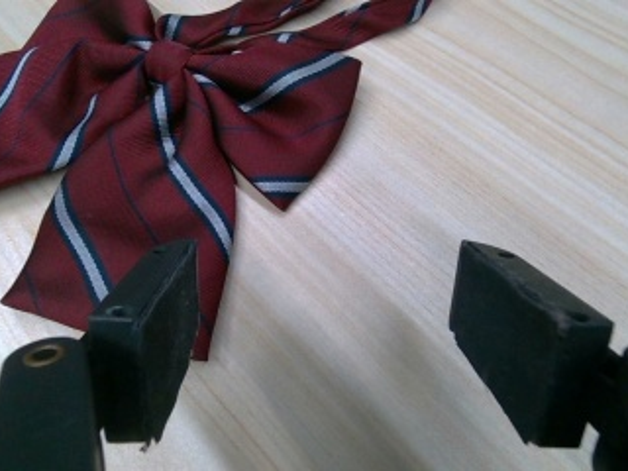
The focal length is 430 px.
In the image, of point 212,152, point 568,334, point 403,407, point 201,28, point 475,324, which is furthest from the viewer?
point 201,28

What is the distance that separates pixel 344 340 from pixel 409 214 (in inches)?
1.81

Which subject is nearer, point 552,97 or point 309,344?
point 309,344

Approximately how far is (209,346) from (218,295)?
0.015 meters

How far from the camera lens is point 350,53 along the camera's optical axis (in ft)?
0.542

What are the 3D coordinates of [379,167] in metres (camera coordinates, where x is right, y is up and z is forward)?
(0.022, 0.023, 0.147)

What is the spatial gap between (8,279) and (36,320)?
1.8 cm

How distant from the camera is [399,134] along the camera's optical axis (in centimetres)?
15.1

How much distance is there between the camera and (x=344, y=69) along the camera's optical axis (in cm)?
14.3

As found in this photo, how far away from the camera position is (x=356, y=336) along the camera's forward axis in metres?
0.125

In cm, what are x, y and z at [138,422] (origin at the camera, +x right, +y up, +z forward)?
(-2.8, -2.9, 6.5)

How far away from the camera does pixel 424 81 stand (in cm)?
16.1

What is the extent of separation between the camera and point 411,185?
144 millimetres

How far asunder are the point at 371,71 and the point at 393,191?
0.051 meters

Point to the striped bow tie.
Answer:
(134, 126)

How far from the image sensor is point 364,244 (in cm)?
13.5

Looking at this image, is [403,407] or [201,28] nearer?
[403,407]

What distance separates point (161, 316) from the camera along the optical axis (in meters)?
0.070
